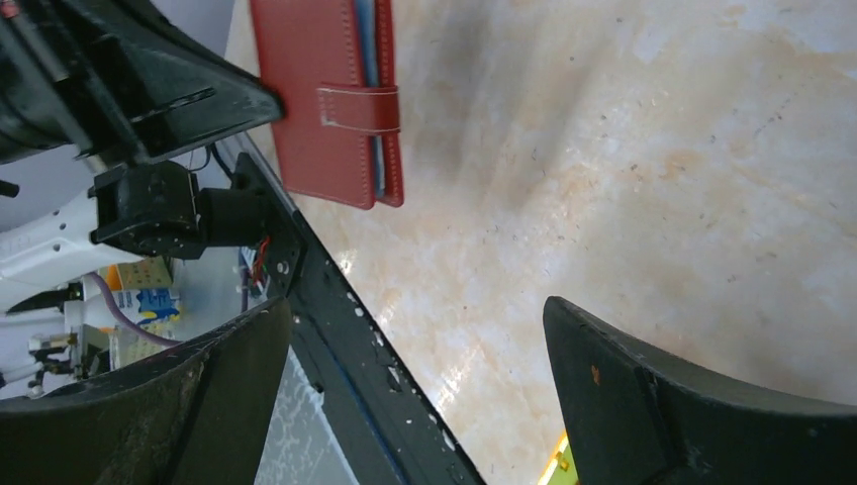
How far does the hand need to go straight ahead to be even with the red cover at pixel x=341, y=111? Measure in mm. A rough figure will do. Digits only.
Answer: 101
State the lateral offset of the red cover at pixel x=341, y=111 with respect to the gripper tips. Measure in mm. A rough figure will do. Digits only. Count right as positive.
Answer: -37
